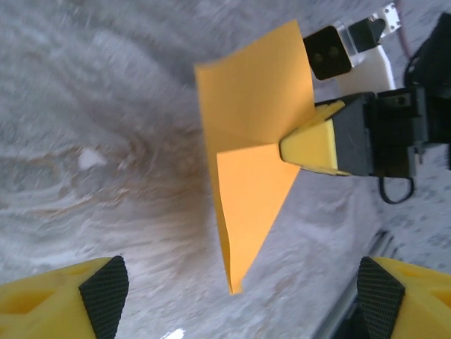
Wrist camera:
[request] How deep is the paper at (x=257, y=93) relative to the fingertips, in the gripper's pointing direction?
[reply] Still 15.5 cm.
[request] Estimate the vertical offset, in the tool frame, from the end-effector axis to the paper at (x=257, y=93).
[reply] Shift 2.3 cm up.
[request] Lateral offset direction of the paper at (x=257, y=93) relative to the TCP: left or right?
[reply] The paper at (x=257, y=93)? right.
